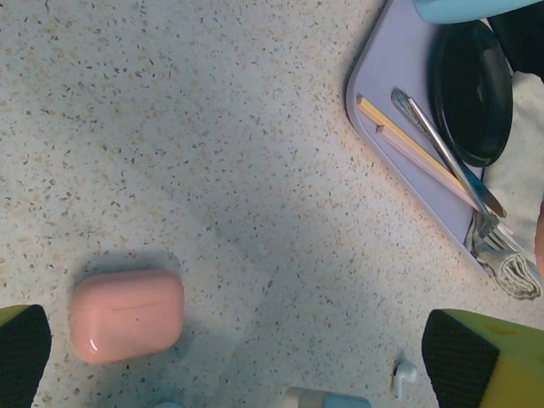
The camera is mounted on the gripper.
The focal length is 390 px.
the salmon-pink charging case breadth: 0.06m.
